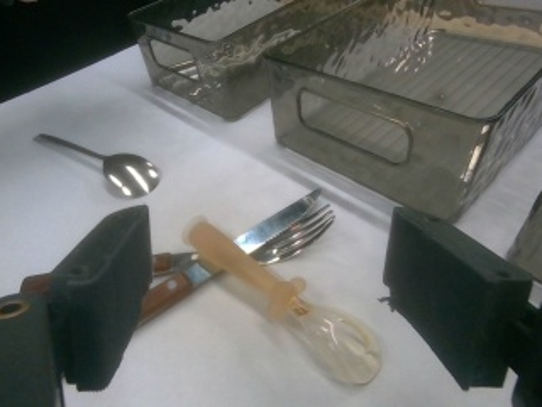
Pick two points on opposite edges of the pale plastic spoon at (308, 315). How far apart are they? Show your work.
Real size ≈ 12.7 cm
Edge pixels: (201, 219), (374, 374)
Size in pixels = √((374 − 201)² + (374 − 219)²) = 232 px
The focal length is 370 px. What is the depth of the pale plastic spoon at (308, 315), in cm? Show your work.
Distance from the camera = focal length × real size ÷ size in pixels = 370 × 12.7 ÷ 232 = 20.3 cm
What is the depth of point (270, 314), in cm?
20.2
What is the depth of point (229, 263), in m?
0.211
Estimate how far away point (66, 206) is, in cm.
29.9
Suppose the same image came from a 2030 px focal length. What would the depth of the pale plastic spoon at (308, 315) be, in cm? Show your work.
Distance from the camera = focal length × real size ÷ size in pixels = 2030 × 12.7 ÷ 232 = 111.1 cm
